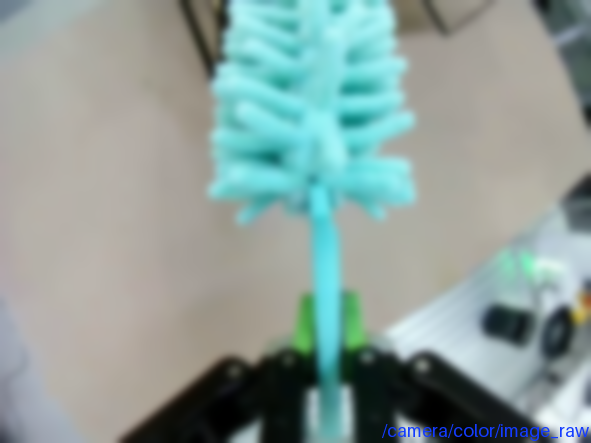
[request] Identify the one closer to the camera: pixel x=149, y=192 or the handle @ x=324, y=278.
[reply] the handle @ x=324, y=278
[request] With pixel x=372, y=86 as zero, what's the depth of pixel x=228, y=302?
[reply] 28.9cm
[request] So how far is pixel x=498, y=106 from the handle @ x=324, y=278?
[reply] 57.5cm
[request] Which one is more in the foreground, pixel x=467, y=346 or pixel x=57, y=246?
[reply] pixel x=57, y=246
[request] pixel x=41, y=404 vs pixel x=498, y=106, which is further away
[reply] pixel x=498, y=106
